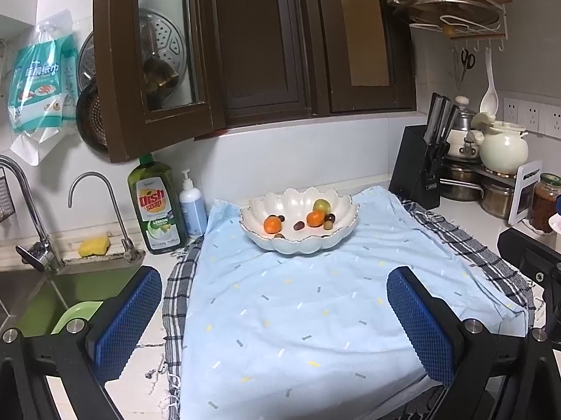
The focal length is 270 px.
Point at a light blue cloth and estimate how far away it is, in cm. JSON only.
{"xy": [313, 315], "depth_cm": 40.9}
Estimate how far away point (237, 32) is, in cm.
75.5
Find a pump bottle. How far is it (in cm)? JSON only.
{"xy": [193, 210], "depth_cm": 66.7}
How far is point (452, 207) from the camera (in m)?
0.698
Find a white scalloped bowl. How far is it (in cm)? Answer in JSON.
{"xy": [340, 208], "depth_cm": 68.9}
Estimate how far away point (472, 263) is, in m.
0.450
